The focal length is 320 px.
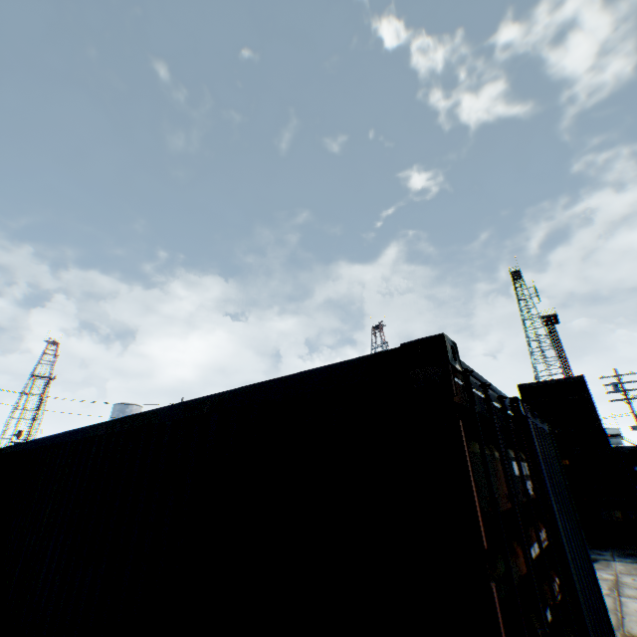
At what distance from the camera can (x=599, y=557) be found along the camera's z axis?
909 cm

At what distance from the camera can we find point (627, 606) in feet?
19.2

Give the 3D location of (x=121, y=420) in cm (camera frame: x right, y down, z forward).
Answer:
(-274, 142, 443)

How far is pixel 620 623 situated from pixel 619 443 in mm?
49284

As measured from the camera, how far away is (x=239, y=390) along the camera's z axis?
9.91 feet

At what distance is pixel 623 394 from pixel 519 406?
105 feet

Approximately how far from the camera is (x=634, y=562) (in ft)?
28.1

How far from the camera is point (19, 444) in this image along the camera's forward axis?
7.57 metres

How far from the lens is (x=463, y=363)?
242 centimetres

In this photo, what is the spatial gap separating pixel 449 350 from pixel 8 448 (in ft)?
36.5

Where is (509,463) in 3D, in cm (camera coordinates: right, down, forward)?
(156, 119, 261)

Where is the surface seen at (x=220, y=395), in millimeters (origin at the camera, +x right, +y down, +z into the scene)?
(-980, 771, 3184)

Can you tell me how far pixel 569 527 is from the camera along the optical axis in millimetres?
4012

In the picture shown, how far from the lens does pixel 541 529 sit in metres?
2.92

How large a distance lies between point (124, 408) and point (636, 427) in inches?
2723

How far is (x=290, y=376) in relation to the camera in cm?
266
